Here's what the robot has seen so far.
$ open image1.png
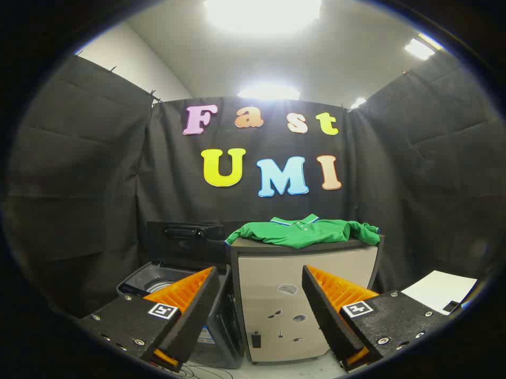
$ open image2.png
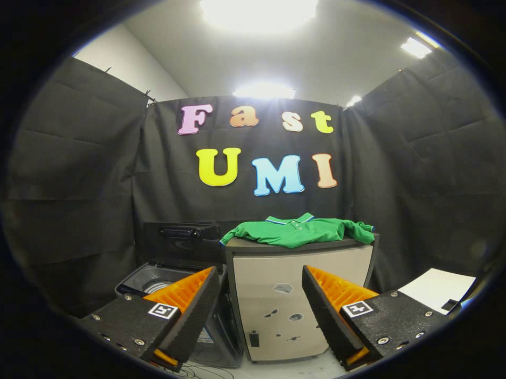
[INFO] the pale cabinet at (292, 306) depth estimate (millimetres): 360
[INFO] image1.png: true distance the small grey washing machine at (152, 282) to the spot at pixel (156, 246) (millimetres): 188
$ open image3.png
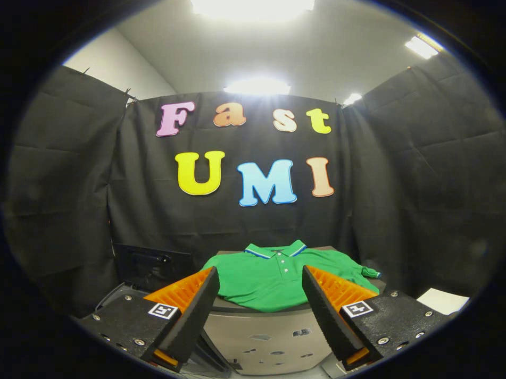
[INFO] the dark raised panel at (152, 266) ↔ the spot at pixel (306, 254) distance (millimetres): 508
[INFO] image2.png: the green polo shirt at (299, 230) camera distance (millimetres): 450
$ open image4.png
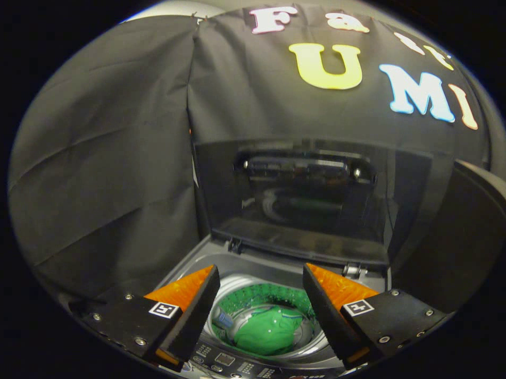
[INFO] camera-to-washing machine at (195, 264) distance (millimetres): 292
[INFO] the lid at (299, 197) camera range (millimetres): 246
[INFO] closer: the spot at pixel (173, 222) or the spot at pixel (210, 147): spot at pixel (210, 147)
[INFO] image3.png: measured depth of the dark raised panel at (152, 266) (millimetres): 473
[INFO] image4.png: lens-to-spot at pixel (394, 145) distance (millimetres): 530
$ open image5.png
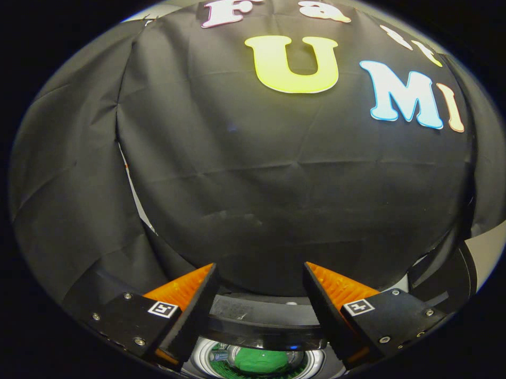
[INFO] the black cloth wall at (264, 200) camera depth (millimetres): 607
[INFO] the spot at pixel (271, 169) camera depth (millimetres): 562
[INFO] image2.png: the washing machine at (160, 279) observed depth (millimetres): 582
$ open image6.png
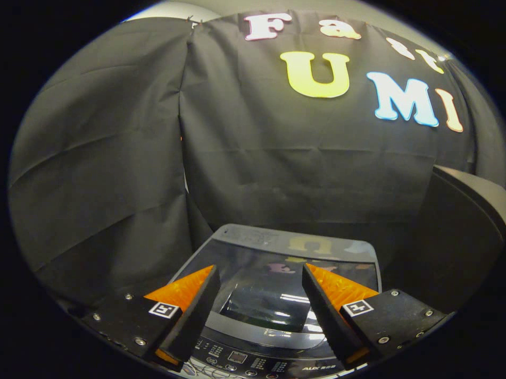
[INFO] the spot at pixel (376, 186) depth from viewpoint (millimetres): 647
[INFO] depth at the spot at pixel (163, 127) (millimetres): 607
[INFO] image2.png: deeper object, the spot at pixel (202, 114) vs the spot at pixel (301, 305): spot at pixel (202, 114)
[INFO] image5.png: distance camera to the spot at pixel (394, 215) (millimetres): 555
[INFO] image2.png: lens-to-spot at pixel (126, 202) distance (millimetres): 933
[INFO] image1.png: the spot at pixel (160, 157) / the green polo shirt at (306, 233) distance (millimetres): 1159
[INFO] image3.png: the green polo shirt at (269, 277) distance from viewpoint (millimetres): 326
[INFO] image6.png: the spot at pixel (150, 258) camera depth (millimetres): 581
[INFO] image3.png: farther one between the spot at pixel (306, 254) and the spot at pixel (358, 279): spot at pixel (306, 254)
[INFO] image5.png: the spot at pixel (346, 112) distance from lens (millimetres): 468
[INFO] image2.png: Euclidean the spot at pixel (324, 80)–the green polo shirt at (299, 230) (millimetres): 3082
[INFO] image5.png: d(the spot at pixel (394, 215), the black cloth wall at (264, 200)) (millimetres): 568
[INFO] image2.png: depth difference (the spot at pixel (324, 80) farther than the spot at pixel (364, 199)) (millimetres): 1215
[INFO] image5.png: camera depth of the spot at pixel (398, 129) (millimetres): 429
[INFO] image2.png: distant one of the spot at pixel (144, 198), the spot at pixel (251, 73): spot at pixel (251, 73)
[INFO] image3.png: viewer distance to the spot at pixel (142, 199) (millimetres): 942
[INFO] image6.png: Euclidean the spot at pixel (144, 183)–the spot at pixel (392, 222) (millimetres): 1135
